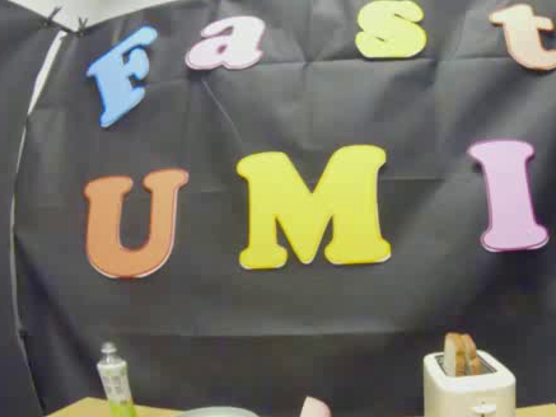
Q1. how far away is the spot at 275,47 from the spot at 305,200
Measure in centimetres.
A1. About 53.3 centimetres

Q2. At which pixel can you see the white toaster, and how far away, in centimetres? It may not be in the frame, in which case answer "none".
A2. 471,415, 46.1 centimetres

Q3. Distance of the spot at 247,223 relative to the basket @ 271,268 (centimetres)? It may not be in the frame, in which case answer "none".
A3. none

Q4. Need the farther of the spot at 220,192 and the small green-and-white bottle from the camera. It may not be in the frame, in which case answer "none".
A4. The spot at 220,192

